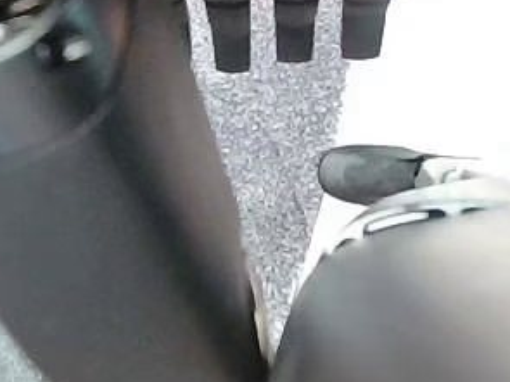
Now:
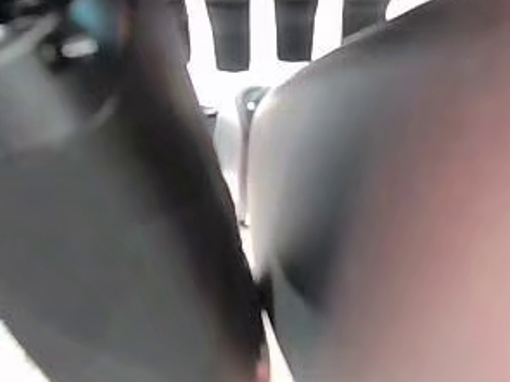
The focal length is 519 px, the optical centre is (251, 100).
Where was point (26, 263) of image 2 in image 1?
on the gripper
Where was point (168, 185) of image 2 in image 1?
on the gripper
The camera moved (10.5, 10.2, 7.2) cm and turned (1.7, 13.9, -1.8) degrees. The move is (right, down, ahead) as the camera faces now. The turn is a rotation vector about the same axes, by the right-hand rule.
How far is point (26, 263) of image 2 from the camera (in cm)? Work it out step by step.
Same point in image 1: it moves with the camera, so can't triangulate
Depth by eye ≈ 6.9 cm
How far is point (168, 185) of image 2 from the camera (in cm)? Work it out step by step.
Same point in image 1: it moves with the camera, so can't triangulate
Depth by eye ≈ 7.1 cm
